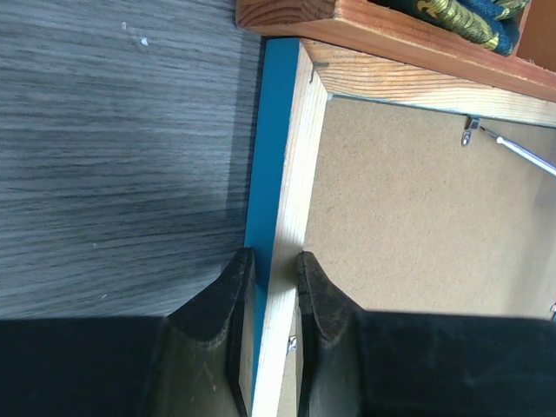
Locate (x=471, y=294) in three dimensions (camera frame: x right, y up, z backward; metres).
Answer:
(0.141, -0.062, -0.271)

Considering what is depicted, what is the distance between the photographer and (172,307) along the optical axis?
0.14 m

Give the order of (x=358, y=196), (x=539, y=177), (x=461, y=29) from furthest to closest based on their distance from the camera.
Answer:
(x=539, y=177)
(x=358, y=196)
(x=461, y=29)

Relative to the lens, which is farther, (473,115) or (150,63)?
(473,115)

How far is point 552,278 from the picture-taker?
0.38 m

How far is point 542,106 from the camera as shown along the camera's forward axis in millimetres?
218

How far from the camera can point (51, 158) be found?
0.337ft

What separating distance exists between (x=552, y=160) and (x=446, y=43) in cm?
23.0

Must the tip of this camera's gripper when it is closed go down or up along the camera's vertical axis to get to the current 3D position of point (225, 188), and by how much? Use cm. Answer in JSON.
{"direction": "up", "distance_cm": 2.6}

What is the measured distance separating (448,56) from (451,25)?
27 millimetres

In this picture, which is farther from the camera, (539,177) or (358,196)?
(539,177)

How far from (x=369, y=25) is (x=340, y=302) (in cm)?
6.8

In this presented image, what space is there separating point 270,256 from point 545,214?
0.28 metres

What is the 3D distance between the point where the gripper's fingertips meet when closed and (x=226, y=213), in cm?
2.6

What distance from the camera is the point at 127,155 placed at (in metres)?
0.11

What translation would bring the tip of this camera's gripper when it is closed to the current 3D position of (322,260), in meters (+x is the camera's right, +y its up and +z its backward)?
(0.022, -0.004, -0.018)

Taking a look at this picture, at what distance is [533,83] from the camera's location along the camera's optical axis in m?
0.16

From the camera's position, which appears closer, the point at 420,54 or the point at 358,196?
the point at 420,54

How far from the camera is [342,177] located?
0.16m

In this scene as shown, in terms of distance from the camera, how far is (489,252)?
0.27 meters

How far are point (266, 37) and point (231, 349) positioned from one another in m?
0.10

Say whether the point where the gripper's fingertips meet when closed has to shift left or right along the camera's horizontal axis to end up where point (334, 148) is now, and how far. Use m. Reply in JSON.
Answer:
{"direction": "right", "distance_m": 0.025}

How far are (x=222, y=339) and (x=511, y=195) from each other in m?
0.26

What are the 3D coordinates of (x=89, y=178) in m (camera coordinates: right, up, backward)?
(-0.055, 0.009, -0.110)

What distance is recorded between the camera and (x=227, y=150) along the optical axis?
13.3 cm

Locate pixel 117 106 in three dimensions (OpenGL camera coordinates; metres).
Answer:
(-0.046, 0.029, -0.108)

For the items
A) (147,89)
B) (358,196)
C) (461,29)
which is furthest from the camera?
(358,196)
